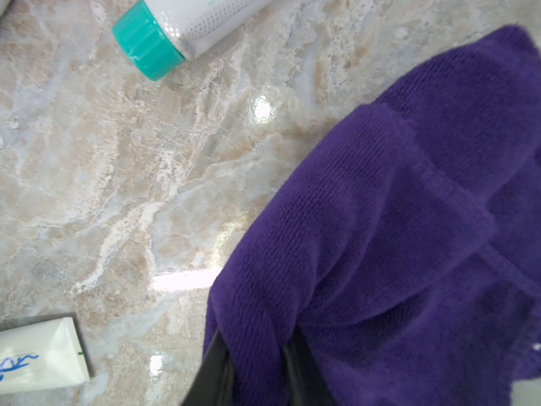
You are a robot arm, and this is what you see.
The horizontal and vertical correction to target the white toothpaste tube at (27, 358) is 18 cm left and 10 cm down.
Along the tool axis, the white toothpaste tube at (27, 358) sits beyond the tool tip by 5 cm.
